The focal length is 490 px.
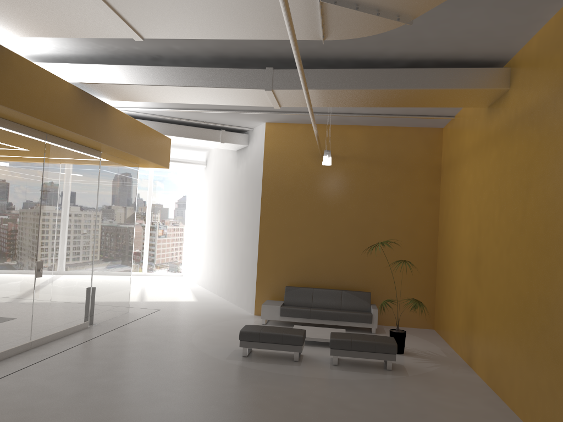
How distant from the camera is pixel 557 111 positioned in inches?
200

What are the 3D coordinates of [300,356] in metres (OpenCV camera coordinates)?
(0.30, 2.34, 7.81)

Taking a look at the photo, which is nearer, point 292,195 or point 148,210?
point 292,195

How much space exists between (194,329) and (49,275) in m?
2.89

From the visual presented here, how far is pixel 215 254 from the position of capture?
48.1 ft

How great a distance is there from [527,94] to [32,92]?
6.22 meters

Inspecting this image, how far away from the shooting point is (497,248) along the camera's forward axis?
22.1 ft

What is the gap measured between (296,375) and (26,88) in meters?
5.20

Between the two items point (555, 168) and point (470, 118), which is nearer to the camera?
point (555, 168)

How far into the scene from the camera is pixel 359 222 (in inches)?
436

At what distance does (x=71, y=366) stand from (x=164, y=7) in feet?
15.8

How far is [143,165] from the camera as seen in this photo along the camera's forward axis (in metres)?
11.1

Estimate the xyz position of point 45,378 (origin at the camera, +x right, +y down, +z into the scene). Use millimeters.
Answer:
(-2943, 2086, 6076)

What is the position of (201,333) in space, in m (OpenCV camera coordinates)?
(-1.49, 2.28, 9.10)

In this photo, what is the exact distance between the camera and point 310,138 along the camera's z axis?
11.3 m

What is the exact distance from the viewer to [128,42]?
6.78 metres

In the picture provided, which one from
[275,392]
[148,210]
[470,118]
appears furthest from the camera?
[148,210]

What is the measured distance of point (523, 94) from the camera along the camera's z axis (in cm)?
608

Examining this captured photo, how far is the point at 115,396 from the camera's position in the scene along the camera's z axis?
18.3ft

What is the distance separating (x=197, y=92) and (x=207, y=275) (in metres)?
8.84

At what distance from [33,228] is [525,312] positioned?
6.79 metres

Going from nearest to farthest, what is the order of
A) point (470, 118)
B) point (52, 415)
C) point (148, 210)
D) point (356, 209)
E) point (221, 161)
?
point (52, 415) → point (470, 118) → point (356, 209) → point (221, 161) → point (148, 210)

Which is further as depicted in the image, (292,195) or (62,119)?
(292,195)
